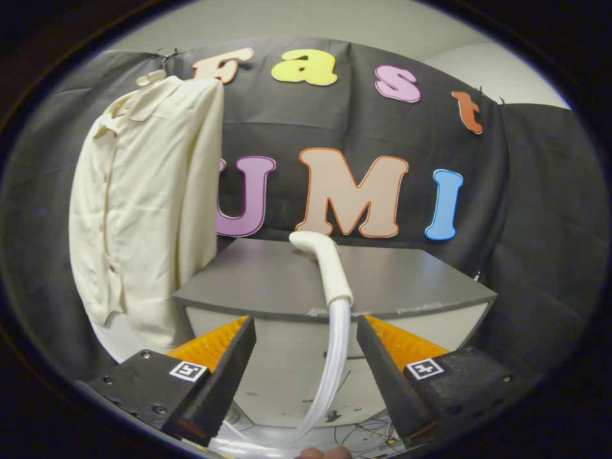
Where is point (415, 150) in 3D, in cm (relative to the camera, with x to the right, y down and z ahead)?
(39.3, -33.4, 62.9)

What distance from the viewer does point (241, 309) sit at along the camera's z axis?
24.4 cm

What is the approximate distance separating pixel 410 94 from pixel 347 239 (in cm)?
71.4

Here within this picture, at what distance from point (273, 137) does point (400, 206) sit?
50.4cm

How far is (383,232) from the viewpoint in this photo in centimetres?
69.6

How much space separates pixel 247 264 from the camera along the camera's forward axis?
1.240 feet

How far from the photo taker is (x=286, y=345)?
10.46 inches

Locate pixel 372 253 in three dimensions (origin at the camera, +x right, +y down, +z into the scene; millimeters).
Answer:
(167, 68, 503)

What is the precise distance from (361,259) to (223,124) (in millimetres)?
643

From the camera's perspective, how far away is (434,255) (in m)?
0.726

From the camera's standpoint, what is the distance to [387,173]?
0.647 metres

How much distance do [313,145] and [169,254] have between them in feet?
1.768

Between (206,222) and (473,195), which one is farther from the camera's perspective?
(473,195)

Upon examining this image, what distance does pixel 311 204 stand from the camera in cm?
66.6

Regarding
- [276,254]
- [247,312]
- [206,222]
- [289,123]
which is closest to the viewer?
[247,312]

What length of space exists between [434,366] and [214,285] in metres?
0.300

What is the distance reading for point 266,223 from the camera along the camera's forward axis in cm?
69.6

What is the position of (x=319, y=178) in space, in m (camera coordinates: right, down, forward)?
(0.041, -0.187, 0.642)

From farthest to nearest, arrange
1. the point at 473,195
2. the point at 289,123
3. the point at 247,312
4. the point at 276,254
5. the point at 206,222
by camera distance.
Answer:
the point at 473,195
the point at 289,123
the point at 276,254
the point at 206,222
the point at 247,312

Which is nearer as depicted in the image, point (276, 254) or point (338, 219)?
point (276, 254)

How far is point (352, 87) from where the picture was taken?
0.567 meters

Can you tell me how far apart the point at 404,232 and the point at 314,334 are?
0.582 m

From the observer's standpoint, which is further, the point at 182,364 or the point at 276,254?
the point at 276,254
